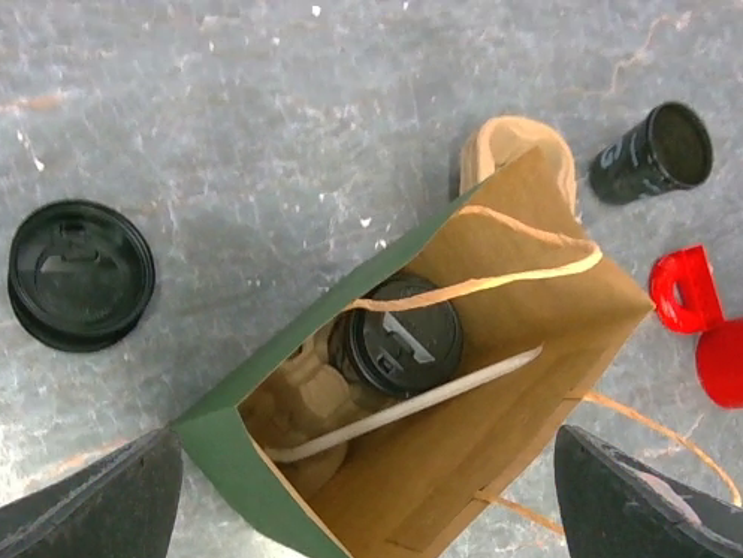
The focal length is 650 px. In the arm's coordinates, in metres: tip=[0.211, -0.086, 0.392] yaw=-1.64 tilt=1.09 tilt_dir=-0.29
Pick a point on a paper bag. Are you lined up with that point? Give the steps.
Paper bag: at (477, 464)
Where the gripper would land if it went straight down: (170, 461)
Error right in the picture ≈ 0.127 m
Error up in the picture ≈ -0.004 m
Picture right, in the arm's axes = (cos(yaw), sin(yaw)) = (cos(-1.64), sin(-1.64)) = (-0.069, -0.998)
Picture up, in the arm's axes = (-sin(yaw), cos(yaw)) = (0.998, -0.069)
Move = error right × picture right + error up × picture up = 0.127 × (-0.069, -0.998) + (-0.004) × (0.998, -0.069) = (-0.013, -0.126) m
New position = tip + move = (0.211, -0.086) + (-0.013, -0.126) = (0.198, -0.212) m
Length of the move = √((-0.013)² + (-0.126)²) = 0.127 m
Lined up (within 0.02 m)? 0.127 ≥ 0.02, so no
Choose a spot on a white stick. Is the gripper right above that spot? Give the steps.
White stick: at (410, 406)
Where the gripper would land if it went straight down: (170, 461)
Error right in the picture ≈ 0.148 m
Error up in the picture ≈ 0.038 m
Picture right, in the arm's axes = (cos(yaw), sin(yaw)) = (cos(-1.64), sin(-1.64)) = (-0.069, -0.998)
Picture up, in the arm's axes = (-sin(yaw), cos(yaw)) = (0.998, -0.069)
Move = error right × picture right + error up × picture up = 0.148 × (-0.069, -0.998) + 0.038 × (0.998, -0.069) = (0.028, -0.150) m
New position = tip + move = (0.211, -0.086) + (0.028, -0.150) = (0.239, -0.236) m
Length of the move = √(0.028² + (-0.150)²) = 0.153 m
Lined up (within 0.02 m)? 0.153 ≥ 0.02, so no
